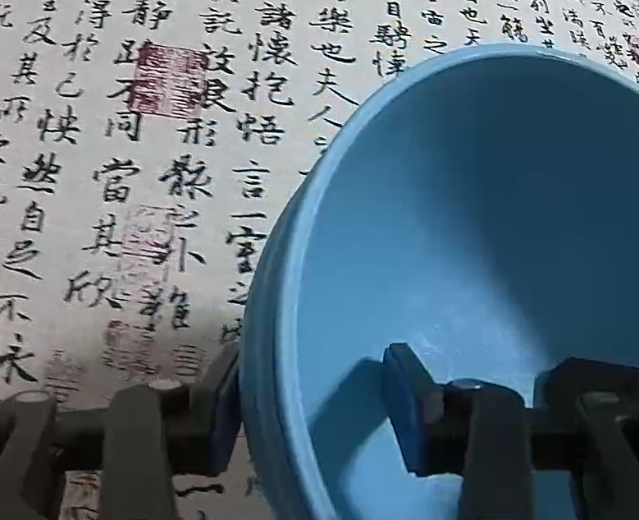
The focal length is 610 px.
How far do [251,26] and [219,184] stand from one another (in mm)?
113

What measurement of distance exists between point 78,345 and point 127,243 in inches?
2.08

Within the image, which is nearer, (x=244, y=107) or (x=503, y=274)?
(x=503, y=274)

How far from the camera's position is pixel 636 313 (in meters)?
0.18

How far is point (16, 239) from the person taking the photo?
10.01 inches

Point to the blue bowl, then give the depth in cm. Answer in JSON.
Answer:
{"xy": [531, 236], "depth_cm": 18.6}

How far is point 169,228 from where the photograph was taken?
280mm

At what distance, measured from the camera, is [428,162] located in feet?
0.54

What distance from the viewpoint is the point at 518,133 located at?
0.17 m

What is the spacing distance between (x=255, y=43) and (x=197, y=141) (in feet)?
0.27

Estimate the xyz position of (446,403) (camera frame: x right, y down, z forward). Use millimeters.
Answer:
(24, 27, 112)

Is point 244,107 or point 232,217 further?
point 244,107

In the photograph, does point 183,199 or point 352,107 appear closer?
point 183,199

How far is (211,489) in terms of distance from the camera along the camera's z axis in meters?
0.24

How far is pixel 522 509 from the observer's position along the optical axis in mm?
68

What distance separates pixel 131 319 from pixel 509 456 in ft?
0.68

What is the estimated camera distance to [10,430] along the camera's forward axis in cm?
8.8

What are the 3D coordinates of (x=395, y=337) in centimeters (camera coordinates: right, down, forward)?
(2.2, 2.2, 17.3)

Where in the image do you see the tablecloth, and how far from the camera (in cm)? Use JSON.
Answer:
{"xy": [15, 89], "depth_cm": 28.2}
